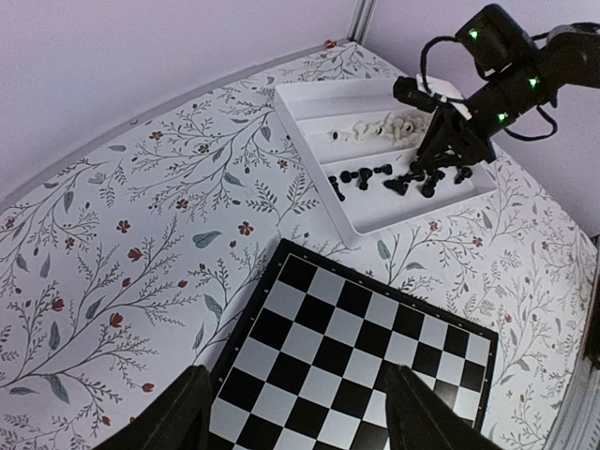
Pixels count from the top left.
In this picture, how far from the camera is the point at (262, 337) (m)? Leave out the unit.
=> 0.277
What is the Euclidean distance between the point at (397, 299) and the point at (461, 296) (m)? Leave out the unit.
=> 0.102
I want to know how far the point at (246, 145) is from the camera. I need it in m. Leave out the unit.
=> 0.416
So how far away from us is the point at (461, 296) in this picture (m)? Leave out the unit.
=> 0.350
